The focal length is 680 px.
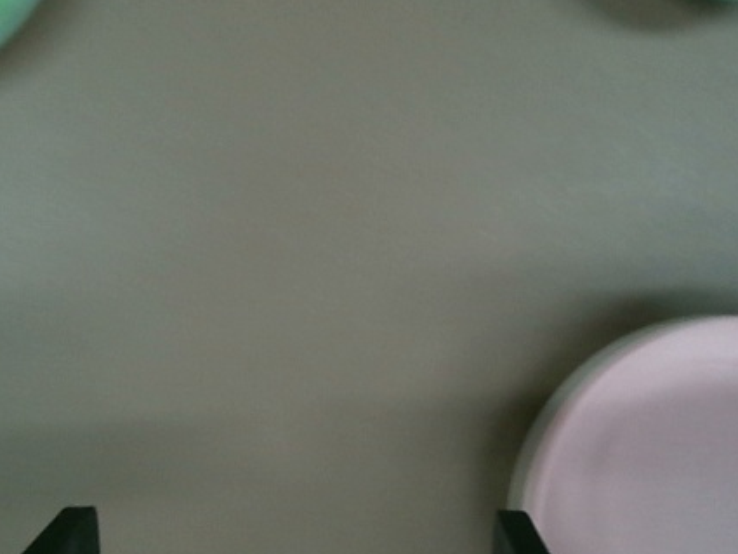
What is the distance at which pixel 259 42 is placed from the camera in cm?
32.6

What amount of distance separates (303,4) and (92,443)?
0.239 meters

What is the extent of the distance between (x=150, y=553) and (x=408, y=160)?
0.236 meters

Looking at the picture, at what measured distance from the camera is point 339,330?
0.336 meters

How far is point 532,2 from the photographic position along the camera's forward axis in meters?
0.338

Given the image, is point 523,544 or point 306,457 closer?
point 523,544

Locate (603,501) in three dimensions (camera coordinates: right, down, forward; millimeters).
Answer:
(115, 110, 332)

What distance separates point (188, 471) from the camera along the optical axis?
0.331 m

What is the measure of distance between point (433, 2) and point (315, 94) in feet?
0.240

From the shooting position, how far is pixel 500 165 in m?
0.340

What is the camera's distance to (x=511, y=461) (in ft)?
1.138

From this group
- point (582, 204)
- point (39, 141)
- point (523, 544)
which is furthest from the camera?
point (582, 204)

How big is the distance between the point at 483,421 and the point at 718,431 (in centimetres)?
11.5

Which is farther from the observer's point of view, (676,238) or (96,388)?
(676,238)

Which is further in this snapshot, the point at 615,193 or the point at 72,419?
the point at 615,193

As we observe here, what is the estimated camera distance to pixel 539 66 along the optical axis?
1.115 ft

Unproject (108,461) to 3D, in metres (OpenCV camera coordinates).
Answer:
(-0.130, 0.092, 0.327)

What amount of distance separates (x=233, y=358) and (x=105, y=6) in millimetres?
181

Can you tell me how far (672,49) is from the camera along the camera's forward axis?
0.346 m

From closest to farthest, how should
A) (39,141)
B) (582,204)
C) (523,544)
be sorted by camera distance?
(523,544)
(39,141)
(582,204)

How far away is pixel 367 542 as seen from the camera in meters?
0.342

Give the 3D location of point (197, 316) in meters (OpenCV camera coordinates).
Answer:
(-0.085, 0.020, 0.329)

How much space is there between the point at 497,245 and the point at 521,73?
8.6cm
